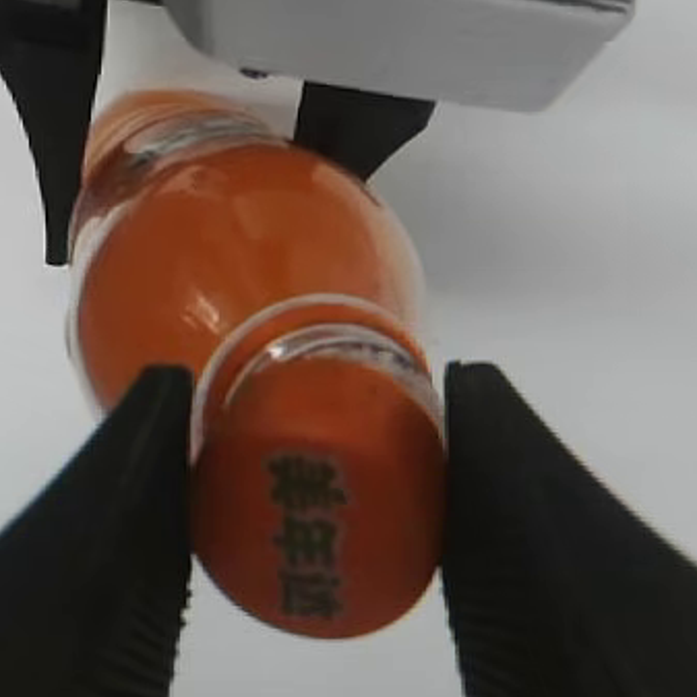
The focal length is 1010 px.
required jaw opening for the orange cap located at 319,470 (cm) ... 3
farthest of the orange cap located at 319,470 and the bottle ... bottle
